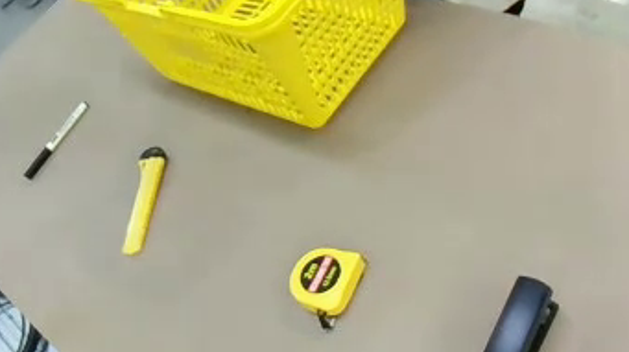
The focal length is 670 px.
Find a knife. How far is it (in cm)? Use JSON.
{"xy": [144, 201], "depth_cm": 79.0}
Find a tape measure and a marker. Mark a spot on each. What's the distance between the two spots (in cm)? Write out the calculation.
Tape measure: at (327, 275), depth ≈ 58.3 cm
Marker: at (56, 137), depth ≈ 101.5 cm
Difference in the image plane ≈ 40.2 cm
Depth difference = 101.5 − 58.3 = 43.2 cm
Total distance = √(difference in the image plane² + depth difference²) = √(40.2² + 43.2²) = 59.0 cm
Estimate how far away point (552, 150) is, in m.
0.585
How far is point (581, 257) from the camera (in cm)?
51.5
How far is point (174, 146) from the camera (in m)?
0.874
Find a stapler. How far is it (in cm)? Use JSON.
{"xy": [522, 334], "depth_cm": 44.9}
